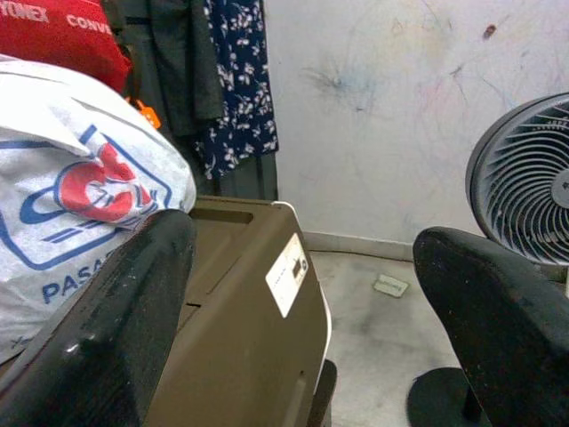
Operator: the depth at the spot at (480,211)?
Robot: ~55.7 cm.
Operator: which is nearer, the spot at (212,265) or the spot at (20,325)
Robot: The spot at (20,325).
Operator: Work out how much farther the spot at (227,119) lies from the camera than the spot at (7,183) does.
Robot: ~76.5 cm.
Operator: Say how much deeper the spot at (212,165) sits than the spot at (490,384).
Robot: ~91.2 cm.
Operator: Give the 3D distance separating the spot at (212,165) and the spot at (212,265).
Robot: ~67.1 cm.
